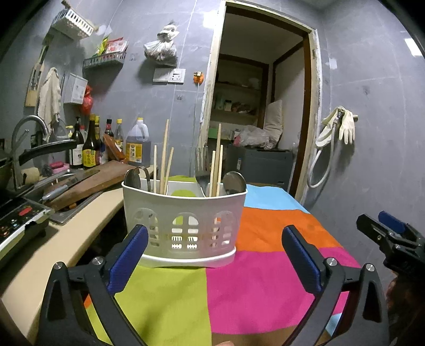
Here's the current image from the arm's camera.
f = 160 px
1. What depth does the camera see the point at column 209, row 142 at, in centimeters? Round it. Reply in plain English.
It's 209 cm away.
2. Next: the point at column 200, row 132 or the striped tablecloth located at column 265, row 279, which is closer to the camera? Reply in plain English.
The striped tablecloth located at column 265, row 279 is nearer.
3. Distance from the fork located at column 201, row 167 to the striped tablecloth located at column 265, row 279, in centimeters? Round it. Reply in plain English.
Around 22 cm, point to point.
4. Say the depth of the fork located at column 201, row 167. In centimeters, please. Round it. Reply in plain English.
27 cm.
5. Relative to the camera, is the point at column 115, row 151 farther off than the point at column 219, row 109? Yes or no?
No.
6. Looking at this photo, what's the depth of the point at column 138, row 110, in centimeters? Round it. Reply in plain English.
Around 77 cm.
